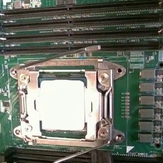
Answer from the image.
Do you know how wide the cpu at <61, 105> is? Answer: about 0.040 m
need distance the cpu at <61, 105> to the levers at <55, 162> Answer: about 0.054 m
